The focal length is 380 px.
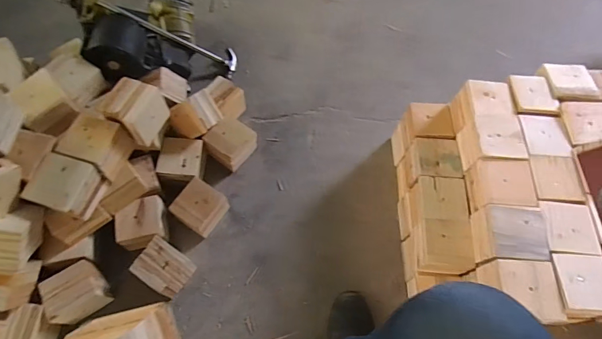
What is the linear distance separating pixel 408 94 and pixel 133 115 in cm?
72.8

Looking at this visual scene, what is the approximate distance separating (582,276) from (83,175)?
90.7 centimetres

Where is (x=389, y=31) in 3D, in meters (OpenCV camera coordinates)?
(0.281, -0.440, 1.219)

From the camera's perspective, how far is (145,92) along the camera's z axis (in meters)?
0.78

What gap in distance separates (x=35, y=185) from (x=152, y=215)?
0.23m

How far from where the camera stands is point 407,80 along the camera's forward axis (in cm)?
111.1

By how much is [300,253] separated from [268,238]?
86 mm

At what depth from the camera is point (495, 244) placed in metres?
0.68

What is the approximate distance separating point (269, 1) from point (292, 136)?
0.55 metres

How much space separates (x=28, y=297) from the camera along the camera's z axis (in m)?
0.77

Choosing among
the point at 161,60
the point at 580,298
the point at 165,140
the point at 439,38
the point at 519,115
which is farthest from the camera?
the point at 439,38

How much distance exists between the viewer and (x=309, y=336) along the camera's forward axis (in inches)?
31.86

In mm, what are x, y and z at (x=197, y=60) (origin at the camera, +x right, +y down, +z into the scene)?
(-302, -318, 1101)

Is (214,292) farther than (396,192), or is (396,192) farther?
(396,192)

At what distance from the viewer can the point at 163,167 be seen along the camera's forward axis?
0.90m

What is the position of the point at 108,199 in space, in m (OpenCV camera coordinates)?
(-0.416, 0.064, 0.816)

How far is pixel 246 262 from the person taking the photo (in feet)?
2.89

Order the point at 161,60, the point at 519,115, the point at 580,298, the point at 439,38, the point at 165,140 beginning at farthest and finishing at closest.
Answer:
the point at 439,38
the point at 161,60
the point at 165,140
the point at 519,115
the point at 580,298

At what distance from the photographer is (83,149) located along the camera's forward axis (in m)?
0.75

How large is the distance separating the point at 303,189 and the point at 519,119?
497 mm

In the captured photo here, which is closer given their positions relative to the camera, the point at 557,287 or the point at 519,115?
the point at 557,287

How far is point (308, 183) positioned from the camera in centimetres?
97.4

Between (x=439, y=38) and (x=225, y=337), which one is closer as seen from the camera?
(x=225, y=337)
